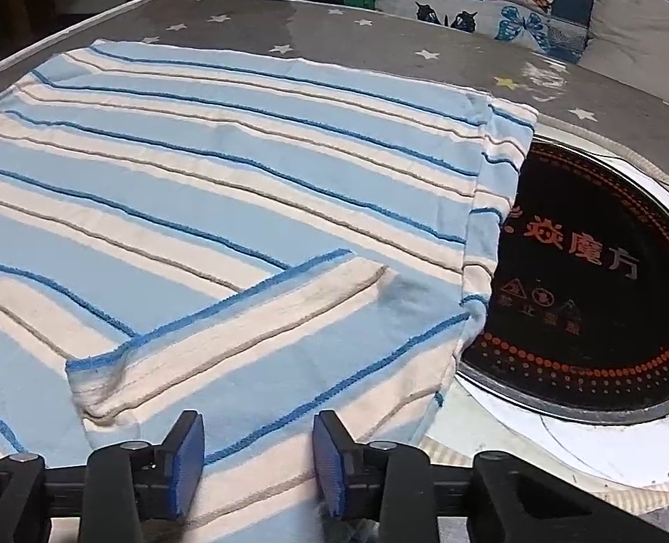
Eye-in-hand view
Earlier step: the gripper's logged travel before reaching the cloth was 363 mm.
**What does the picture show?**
A two-fingered gripper is over a partly folded blue and cream striped cloth, beside a round black panel with red markings.

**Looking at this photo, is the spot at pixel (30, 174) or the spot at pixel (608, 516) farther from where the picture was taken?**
the spot at pixel (30, 174)

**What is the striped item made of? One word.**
Fabric

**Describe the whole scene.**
A light blue and cream striped cloth with one part folded over lies on a table, with two dark gripper fingers at the bottom of the view. To the right is a round, glossy black panel with red characters and dots. Behind them is a grey cover with a star pattern, and cushions are partly visible at the top.

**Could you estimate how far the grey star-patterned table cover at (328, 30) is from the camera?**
roughly 20.4 inches

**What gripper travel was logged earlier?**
The logged gripper travel was 363 mm.

